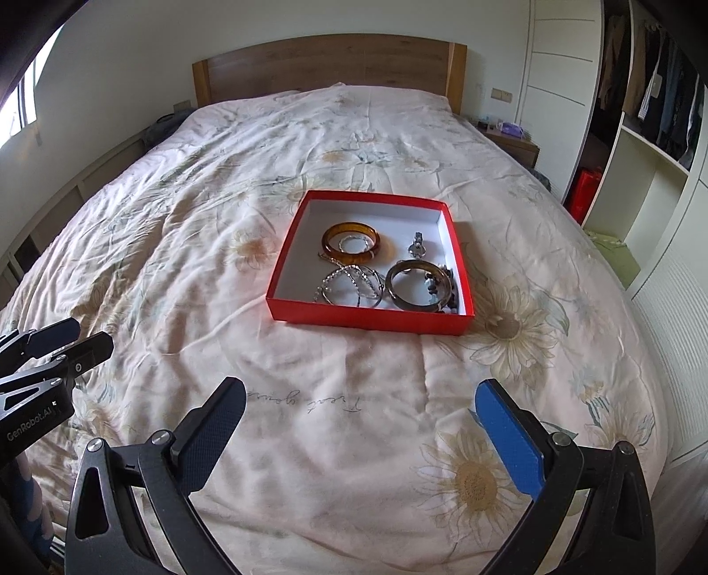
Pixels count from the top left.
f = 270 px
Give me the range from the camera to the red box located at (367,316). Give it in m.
0.260 m
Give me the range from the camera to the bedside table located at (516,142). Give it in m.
1.309 m
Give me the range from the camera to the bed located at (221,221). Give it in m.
0.406 m
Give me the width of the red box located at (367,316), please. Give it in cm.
21.2 cm
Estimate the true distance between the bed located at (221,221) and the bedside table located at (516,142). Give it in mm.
1751 mm
